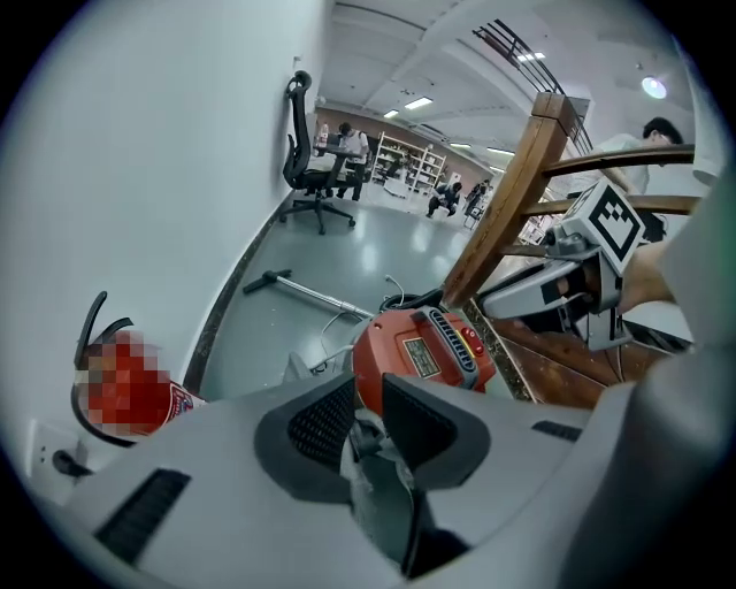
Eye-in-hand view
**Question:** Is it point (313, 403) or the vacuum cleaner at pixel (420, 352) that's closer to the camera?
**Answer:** point (313, 403)

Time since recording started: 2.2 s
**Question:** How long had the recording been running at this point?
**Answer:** 2.2 seconds

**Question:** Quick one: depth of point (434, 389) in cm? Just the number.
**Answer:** 7.9

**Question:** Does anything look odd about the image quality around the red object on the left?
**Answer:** Yes, part of it is pixelated into coarse blocks.

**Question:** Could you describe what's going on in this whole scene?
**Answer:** A gripper with dark jaws reaches out over a grey floor in a large indoor space, with a red machine and a long metal tube in front of it. A wooden railing and another hand-held device with a patterned cube are on the right, while an office chair stands by the wall on the left. Several people and some white shelves can be seen further back.

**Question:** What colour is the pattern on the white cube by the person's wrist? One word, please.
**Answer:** Black

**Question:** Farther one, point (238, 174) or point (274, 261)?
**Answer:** point (274, 261)

